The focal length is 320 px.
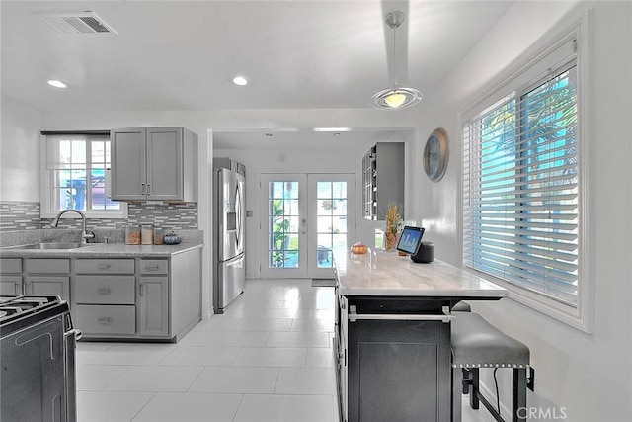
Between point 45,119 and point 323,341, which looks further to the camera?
point 45,119

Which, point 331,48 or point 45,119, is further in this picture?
point 45,119

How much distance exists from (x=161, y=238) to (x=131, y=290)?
788mm

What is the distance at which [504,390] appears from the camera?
1.93 m

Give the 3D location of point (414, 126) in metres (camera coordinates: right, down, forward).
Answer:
(1.14, -0.98, 3.67)

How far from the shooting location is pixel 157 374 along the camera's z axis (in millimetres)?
2510

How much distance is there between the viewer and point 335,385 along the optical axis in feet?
7.66

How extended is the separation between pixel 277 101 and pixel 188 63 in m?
1.08

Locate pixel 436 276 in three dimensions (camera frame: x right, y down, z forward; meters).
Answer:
(0.67, 0.36, 1.77)

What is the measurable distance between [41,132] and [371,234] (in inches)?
193

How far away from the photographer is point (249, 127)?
3773 millimetres

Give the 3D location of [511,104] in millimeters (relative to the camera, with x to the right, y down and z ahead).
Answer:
(1186, -649, 1930)

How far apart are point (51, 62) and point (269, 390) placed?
3.08 m

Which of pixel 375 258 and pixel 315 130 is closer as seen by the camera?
pixel 375 258

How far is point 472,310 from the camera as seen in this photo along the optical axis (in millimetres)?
2439

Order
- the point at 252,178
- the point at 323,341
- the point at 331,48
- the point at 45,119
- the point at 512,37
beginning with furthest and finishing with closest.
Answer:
the point at 252,178 > the point at 45,119 > the point at 323,341 > the point at 331,48 > the point at 512,37

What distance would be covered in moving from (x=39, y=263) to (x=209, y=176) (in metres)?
1.84

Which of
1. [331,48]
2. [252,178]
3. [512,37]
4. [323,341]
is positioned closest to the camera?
[512,37]

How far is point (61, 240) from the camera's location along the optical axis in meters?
3.79

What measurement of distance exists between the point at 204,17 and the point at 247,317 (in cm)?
312

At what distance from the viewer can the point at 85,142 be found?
3.86 m

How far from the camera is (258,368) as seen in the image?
102 inches

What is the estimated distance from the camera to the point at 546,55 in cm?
157
